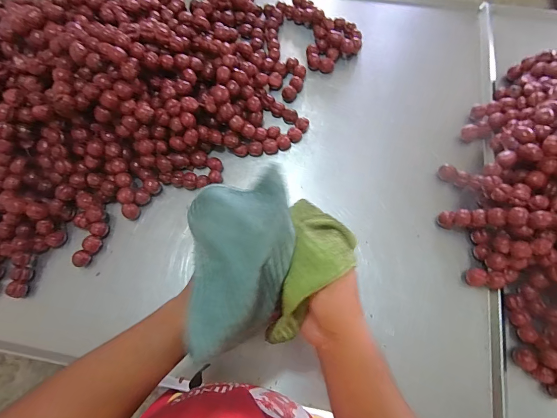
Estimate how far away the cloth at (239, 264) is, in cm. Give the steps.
Endpoints: (208, 185), (207, 362)
Physical size ≈ 18.6 cm
Size in pixels = √((208 - 207)² + (362 - 185)²) = 177 px
Focal length ≈ 330 px
Distance = focal length · physical size / size in pixels = 330 · 18.6 / 177 = 34.7 cm
